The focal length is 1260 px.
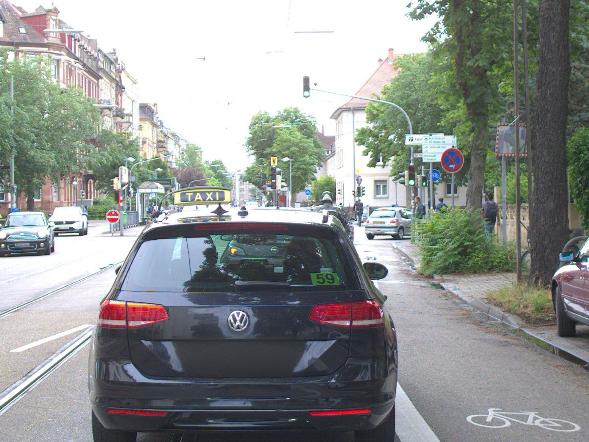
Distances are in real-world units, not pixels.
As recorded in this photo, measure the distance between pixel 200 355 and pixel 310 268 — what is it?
72 cm

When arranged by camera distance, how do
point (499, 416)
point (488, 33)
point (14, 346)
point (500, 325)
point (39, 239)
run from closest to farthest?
point (499, 416)
point (14, 346)
point (500, 325)
point (488, 33)
point (39, 239)

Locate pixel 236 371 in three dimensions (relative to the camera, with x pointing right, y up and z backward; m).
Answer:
(-0.30, -0.77, -6.49)

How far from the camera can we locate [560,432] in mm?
8655

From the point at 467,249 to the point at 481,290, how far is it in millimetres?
4913

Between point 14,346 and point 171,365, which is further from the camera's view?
point 14,346

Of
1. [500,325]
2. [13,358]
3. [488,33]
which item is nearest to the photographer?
[13,358]

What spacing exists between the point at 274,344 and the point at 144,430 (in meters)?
0.79

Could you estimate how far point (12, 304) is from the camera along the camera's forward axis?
61.6 feet

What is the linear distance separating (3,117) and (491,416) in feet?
231

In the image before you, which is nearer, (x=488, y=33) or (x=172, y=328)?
(x=172, y=328)

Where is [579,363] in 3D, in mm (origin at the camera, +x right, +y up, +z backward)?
(2879, -1426, -12757)

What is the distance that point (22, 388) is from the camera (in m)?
10.3

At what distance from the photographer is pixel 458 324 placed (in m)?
16.5

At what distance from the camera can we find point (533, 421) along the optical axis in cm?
915

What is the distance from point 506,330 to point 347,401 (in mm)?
10001

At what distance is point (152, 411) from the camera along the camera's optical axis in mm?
6395

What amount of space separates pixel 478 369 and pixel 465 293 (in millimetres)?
10505

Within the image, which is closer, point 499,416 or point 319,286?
point 319,286

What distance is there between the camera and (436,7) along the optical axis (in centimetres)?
2657

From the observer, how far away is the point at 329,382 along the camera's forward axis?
21.1 ft

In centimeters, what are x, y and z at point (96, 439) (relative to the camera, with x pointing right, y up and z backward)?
(-110, -120, -697)

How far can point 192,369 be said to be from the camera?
6021mm
